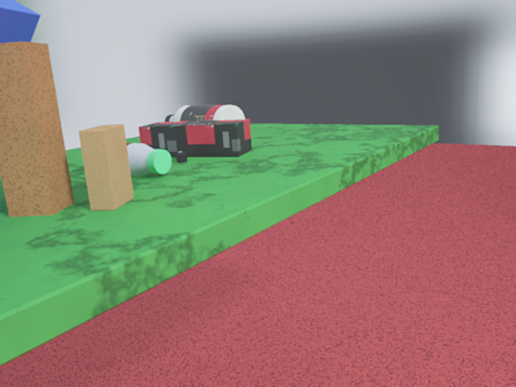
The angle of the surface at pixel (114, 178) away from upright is 1°.
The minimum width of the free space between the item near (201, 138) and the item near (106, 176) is 23.6 cm.
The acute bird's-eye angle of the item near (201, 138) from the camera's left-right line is 19°.
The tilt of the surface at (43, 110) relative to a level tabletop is 90°.
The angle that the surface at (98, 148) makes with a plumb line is 0°.
